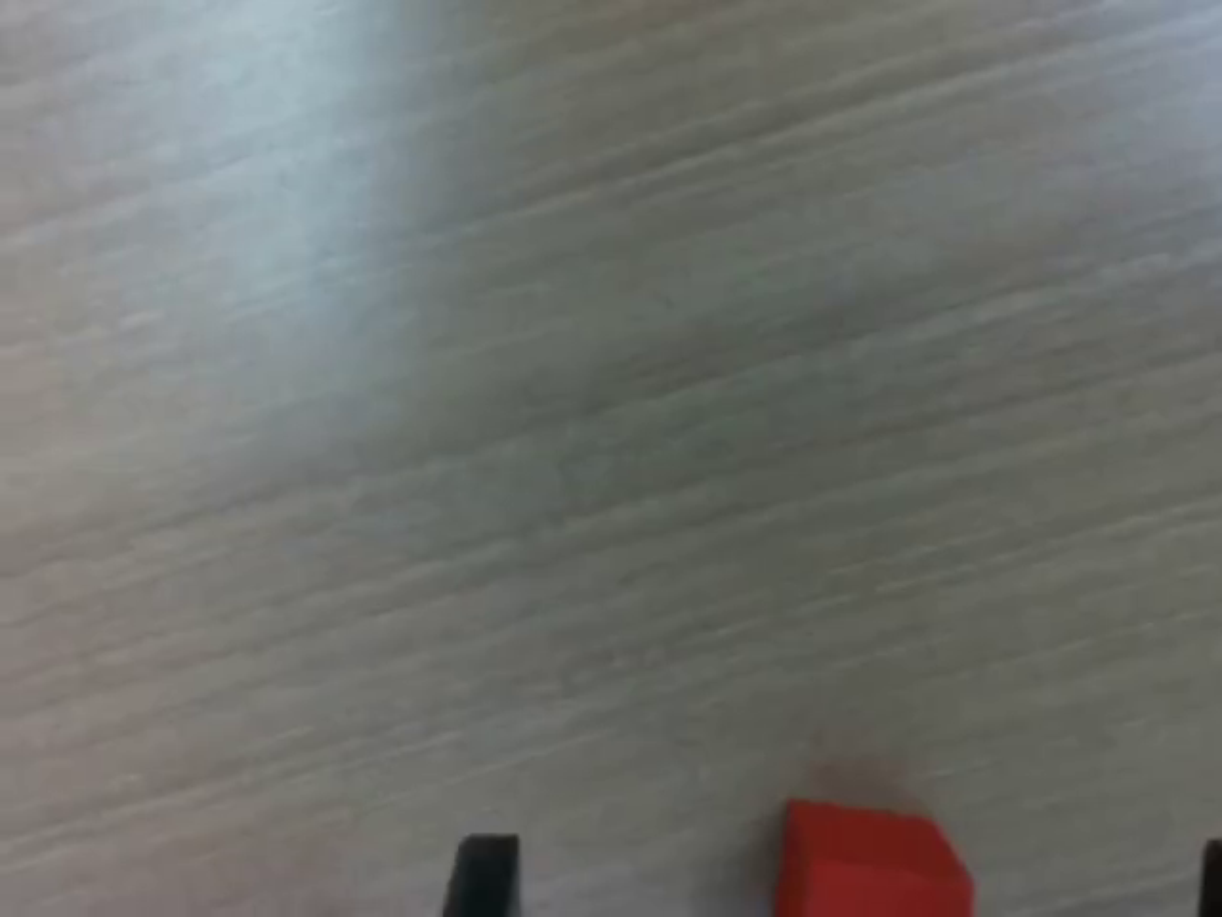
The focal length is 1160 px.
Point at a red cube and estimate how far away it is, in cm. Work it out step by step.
Pixel: (854, 860)
Edge pixels: (783, 858), (957, 858)
Apparent span = 957 − 783 = 174 px
Physical span ≈ 2.8 cm
Distance from the camera = focal length × physical span / apparent span = 1160 × 2.8 / 174 = 18.7 cm
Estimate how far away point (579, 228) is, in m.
0.20
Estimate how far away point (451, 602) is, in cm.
20.5
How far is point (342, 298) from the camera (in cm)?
20.1
